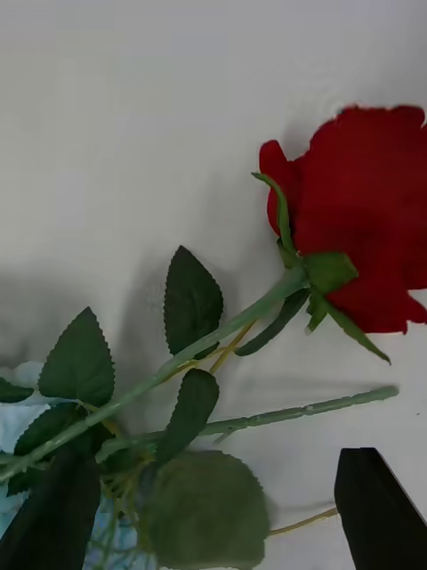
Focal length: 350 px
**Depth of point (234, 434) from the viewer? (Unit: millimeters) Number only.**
227

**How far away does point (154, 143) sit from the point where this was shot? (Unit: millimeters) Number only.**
159

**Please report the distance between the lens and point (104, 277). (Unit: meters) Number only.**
0.184

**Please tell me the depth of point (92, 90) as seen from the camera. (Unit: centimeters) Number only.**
15.0

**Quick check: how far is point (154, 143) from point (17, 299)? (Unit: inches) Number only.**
4.4

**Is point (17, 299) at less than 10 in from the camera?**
Yep

